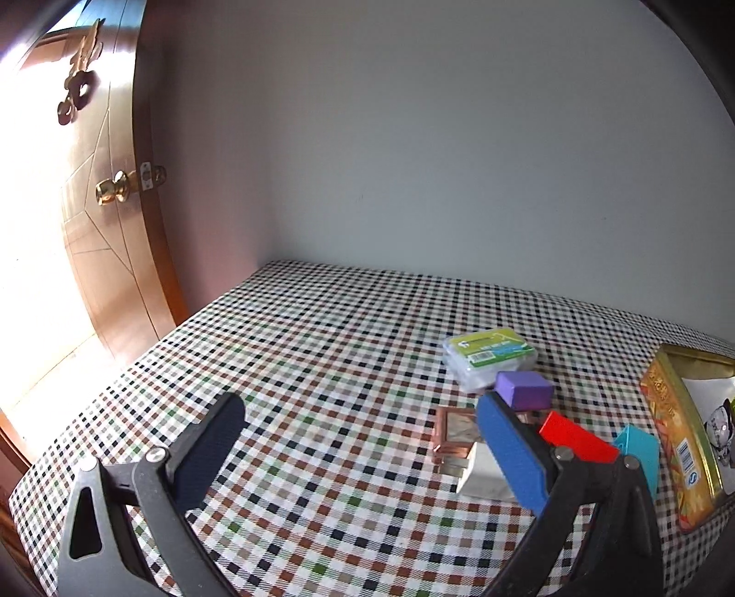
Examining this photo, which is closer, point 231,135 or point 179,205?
point 231,135

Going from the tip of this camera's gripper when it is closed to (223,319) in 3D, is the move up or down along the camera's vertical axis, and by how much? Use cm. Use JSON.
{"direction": "up", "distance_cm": 2.7}

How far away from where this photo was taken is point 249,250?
52.4 centimetres

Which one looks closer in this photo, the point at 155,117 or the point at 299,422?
the point at 299,422

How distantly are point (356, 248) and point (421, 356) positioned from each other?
24.2 centimetres

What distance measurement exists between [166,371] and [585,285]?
1.845ft

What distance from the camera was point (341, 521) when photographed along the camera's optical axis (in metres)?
0.13

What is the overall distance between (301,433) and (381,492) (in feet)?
0.24

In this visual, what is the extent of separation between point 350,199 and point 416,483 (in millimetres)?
382

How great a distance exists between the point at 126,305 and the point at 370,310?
66.2 centimetres

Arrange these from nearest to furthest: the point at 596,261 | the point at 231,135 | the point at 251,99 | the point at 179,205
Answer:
the point at 596,261, the point at 251,99, the point at 231,135, the point at 179,205

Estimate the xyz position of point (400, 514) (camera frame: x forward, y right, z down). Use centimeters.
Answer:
(13.4, 2.4, 11.8)

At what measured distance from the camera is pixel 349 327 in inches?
12.10

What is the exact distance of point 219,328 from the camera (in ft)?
1.03

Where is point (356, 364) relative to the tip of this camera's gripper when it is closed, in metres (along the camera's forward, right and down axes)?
(0.123, -0.003, 0.012)

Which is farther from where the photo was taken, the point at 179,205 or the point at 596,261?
the point at 179,205

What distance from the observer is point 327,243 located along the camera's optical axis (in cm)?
45.7

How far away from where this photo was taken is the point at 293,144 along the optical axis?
1.269ft

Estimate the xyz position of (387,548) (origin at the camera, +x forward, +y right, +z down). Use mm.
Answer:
(115, 15, 129)

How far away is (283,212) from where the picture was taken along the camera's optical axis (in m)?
0.46

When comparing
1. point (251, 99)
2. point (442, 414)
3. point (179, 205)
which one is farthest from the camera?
point (179, 205)

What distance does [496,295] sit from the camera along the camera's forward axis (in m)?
0.35

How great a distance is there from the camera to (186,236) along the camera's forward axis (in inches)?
22.38

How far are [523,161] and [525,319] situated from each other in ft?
0.69

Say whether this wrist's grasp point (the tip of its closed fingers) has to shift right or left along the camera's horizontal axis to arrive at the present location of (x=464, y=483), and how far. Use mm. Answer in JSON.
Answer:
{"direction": "right", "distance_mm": 59}

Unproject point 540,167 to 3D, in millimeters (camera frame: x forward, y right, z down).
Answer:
(280, 239, -192)

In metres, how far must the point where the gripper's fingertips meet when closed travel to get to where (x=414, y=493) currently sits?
0.08
